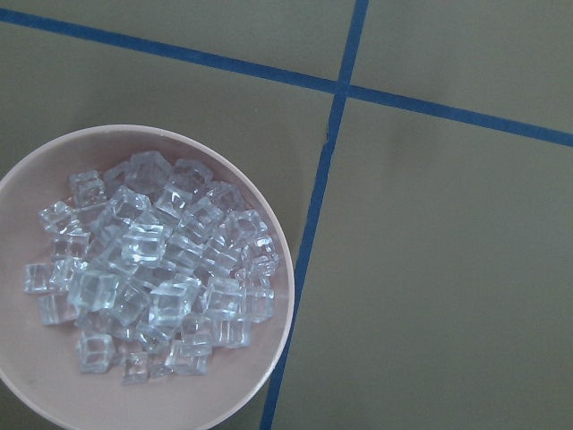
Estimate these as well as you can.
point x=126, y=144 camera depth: 0.271 metres
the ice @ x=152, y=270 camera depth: 0.288 metres
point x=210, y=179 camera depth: 0.294 metres
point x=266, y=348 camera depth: 0.279 metres
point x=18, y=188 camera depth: 0.257 metres
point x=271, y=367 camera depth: 0.259 metres
